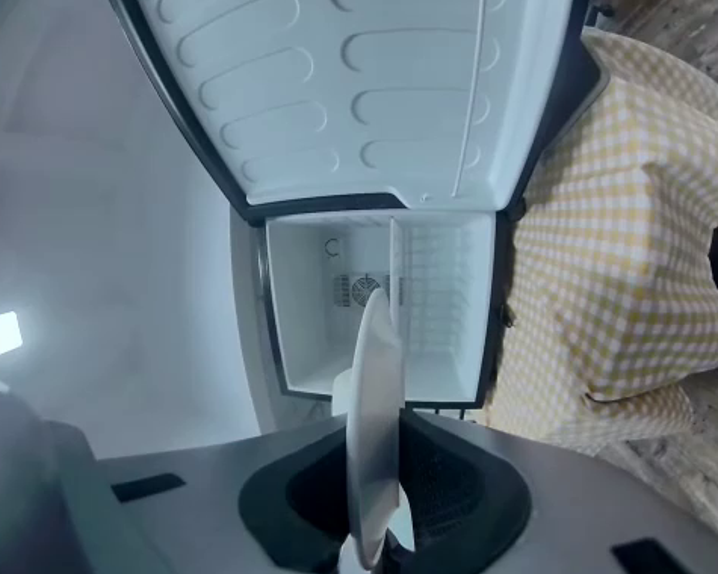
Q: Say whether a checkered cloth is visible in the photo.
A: Yes, a checkered cloth is visible.
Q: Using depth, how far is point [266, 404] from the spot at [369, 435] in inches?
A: Looks like 82.2 in.
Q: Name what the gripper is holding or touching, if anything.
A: A thin, white, curved object
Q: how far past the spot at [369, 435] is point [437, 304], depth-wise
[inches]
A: Roughly 19.6 in farther from the camera.
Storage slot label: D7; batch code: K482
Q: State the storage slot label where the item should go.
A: The item should go in storage slot D7.
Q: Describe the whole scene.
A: A cooler-like container with dark edges stands open, showing a pale interior with a divider and a round fan grille. A yellow and white checkered cloth lies to the right, and a smooth pale surface fills the left. The gripper is at the bottom, with a thin white curved object in front of it.
